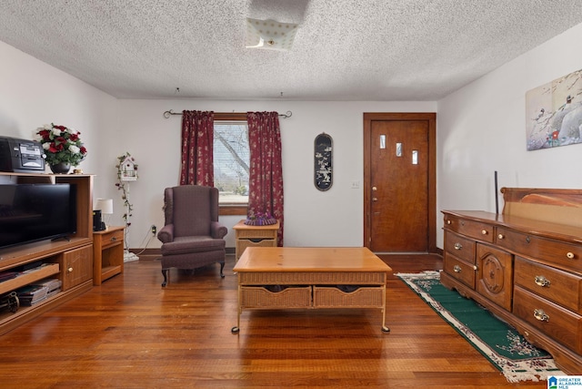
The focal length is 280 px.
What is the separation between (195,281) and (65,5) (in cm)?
276

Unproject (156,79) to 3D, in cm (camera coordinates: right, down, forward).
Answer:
(-170, -145, 358)

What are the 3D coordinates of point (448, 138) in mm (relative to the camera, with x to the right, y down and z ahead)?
(2353, -841, 4207)

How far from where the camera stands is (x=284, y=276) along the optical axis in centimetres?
217

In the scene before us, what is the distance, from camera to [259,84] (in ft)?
12.2

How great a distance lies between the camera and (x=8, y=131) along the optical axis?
2746mm

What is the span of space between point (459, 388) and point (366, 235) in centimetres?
297

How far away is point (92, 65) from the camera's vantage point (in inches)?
125

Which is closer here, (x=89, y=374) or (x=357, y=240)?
(x=89, y=374)

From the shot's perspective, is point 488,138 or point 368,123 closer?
point 488,138

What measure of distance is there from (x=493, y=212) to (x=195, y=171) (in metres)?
3.99

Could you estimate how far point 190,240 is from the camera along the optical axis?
3.35 metres

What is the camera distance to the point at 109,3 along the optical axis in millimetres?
2072

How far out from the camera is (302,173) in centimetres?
449

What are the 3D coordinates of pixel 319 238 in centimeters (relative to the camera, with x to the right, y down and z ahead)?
(46, 70, 452)

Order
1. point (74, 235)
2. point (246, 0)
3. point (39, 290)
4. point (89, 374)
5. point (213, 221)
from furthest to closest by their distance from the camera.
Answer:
point (213, 221), point (74, 235), point (39, 290), point (246, 0), point (89, 374)

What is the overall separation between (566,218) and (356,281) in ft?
6.01

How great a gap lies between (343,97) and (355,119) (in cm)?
44

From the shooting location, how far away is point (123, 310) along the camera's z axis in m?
2.55

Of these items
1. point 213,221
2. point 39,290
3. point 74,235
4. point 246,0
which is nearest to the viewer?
point 246,0

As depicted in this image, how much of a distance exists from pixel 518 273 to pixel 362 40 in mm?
2289

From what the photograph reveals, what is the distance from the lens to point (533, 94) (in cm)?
273

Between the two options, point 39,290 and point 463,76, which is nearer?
point 39,290
